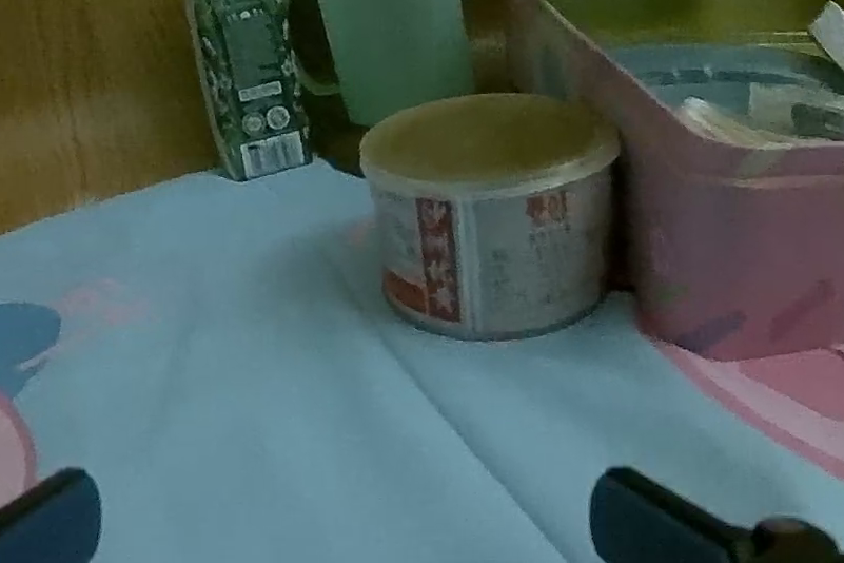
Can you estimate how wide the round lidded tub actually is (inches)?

2.8

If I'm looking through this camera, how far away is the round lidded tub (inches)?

8.5

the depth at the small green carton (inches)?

14.4

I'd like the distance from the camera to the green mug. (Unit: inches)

15.2

